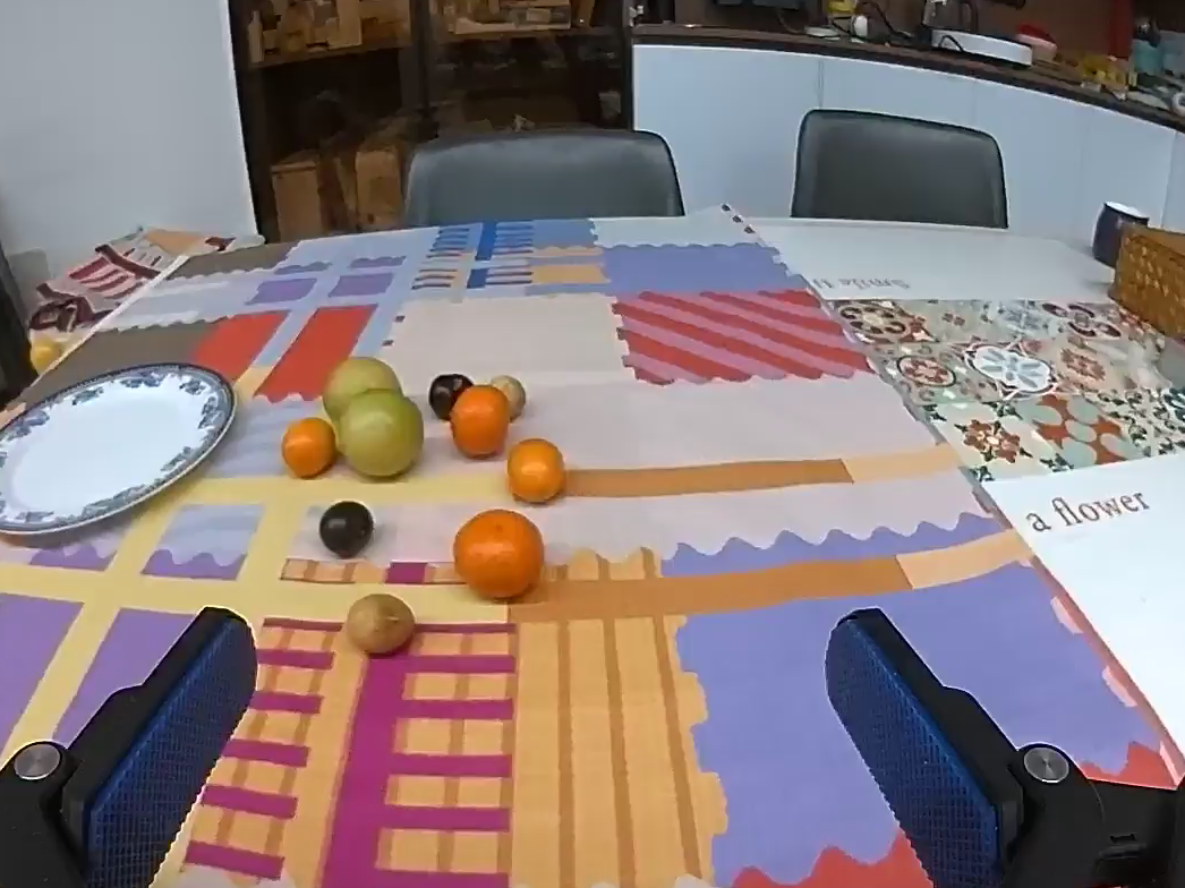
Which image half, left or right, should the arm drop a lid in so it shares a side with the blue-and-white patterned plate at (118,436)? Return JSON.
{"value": "left"}

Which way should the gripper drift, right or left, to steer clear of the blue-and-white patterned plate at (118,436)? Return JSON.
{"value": "right"}

